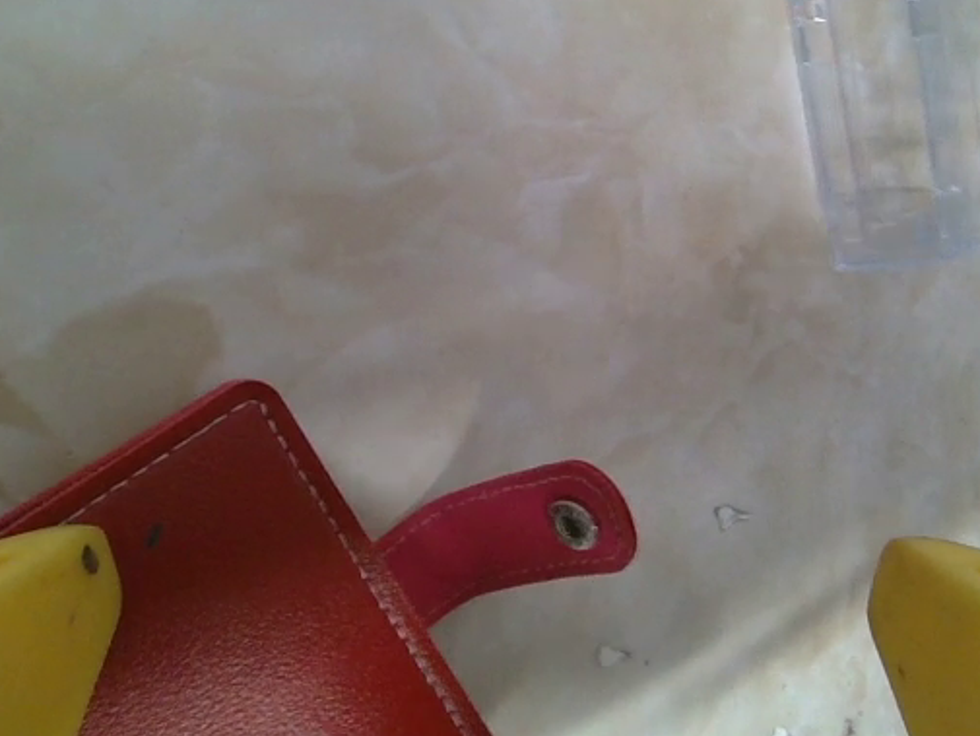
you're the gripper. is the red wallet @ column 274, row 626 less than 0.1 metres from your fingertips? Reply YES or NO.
YES

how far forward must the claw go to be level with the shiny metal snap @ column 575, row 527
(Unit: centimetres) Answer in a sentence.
The forward distance from the fingertips along the gripper's axis to the shiny metal snap @ column 575, row 527 is 3.1 centimetres.

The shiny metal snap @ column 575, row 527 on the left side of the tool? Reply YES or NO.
NO

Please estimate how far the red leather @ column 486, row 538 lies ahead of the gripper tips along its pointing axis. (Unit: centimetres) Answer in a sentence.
The red leather @ column 486, row 538 lies ahead of the gripper tips, along the gripper axis, by 3.6 centimetres.

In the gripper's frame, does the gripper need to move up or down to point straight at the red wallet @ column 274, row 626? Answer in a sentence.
To aim directly at the red wallet @ column 274, row 626, the end effector must shift, in its own frame, down.

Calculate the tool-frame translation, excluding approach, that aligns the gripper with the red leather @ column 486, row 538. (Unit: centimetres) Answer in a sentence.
In the end effector's frame, pointing the fingers straight at the red leather @ column 486, row 538 calls for a shift of 0.1 centimetres left and 2.9 centimetres down.

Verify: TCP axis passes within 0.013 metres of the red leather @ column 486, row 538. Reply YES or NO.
NO

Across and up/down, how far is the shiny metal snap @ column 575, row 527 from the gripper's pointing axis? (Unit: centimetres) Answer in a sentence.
In the tool frame, pointing the fingers straight at the shiny metal snap @ column 575, row 527 calls for a shift of 1.4 centimetres right and 2.2 centimetres down.

